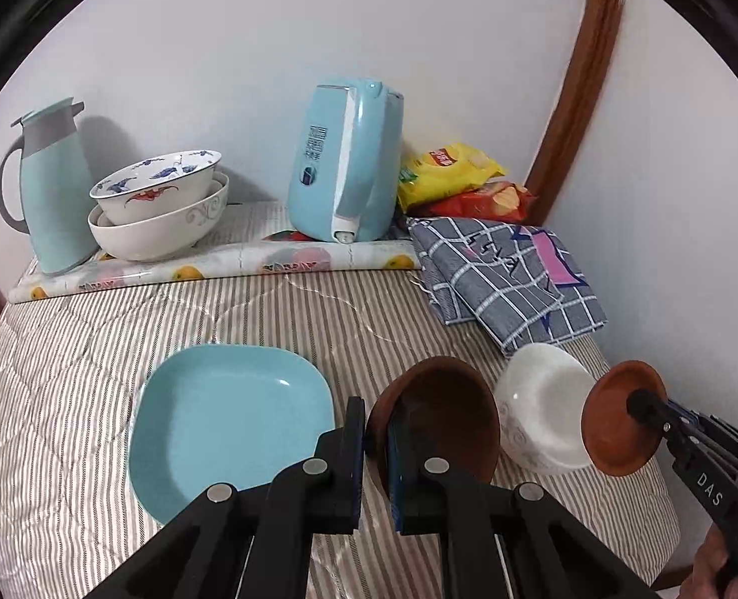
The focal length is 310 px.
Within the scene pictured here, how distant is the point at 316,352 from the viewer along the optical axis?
10.74 inches

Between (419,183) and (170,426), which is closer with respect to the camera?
(170,426)

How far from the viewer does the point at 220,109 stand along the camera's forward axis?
342mm

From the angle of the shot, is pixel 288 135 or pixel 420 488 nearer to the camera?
pixel 420 488

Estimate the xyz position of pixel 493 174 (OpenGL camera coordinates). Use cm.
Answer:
(18.4, 19.0, -40.7)

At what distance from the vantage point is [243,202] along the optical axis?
445mm

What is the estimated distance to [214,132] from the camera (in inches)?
14.27

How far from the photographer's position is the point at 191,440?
0.18 meters

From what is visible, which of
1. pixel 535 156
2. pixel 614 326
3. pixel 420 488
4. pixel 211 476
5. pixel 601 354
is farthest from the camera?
pixel 535 156

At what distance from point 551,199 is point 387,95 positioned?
482 millimetres

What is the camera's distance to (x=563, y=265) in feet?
1.27

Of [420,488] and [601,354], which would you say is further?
[601,354]

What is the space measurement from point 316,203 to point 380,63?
254 millimetres

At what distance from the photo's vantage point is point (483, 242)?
0.36 meters

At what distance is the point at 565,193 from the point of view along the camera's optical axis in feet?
1.71

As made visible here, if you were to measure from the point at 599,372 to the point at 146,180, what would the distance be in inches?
27.13

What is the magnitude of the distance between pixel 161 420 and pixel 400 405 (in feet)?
0.60

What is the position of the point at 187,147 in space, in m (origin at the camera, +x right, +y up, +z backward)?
(-0.268, 0.234, -0.361)

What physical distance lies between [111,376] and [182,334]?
0.09m

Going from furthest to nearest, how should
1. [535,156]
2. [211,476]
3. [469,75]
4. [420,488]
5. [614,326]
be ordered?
1. [535,156]
2. [614,326]
3. [469,75]
4. [211,476]
5. [420,488]

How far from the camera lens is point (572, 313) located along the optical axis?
0.35 m

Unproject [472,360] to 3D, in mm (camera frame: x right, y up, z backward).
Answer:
(107, -61, -299)

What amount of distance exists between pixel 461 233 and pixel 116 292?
1.374 ft
